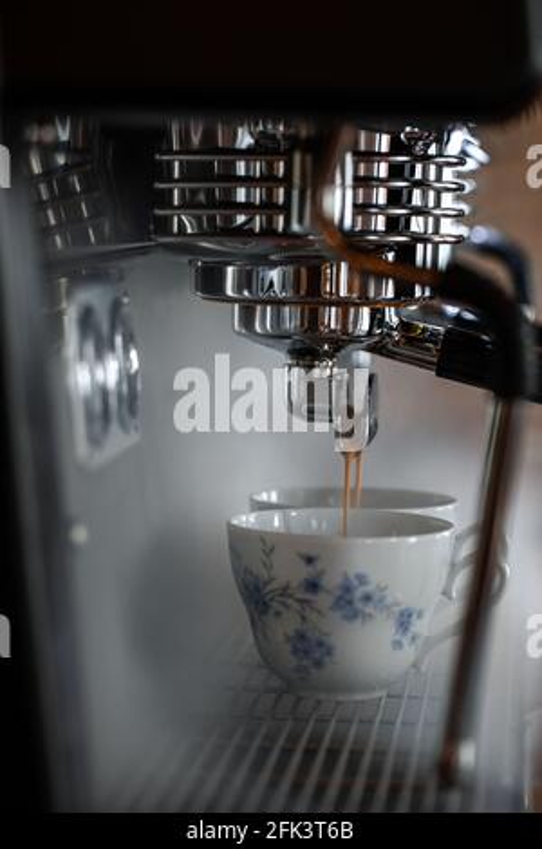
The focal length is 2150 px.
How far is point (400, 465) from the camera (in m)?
0.996
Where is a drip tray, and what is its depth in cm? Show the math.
Position in the image: (302, 750)
Edge pixels: (118, 801), (436, 736)
Span in pixels = sqrt((436 - 118)^2 + (801 - 736)^2) = 325 px
True span ≈ 10.2 cm
Depth = focal length * true span / span in pixels = 2150 * 10.2 / 325 = 67.5 cm
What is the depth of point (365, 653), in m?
0.733
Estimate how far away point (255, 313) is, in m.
0.746
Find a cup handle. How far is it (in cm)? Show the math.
Position in the image: (459, 597)
Edge pixels: (421, 669), (503, 537)
Span in pixels = sqrt((503 - 421)^2 + (669 - 537)^2) = 155 px
True span ≈ 5.7 cm
Depth = focal length * true span / span in pixels = 2150 * 5.7 / 155 = 79.1 cm
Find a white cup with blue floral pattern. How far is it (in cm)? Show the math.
Position in the image: (344, 593)
Edge pixels: (237, 586), (452, 600)
Span in pixels = sqrt((452 - 237)^2 + (600 - 586)^2) = 215 px
True span ≈ 7.3 cm
Depth = focal length * true span / span in pixels = 2150 * 7.3 / 215 = 73.0 cm
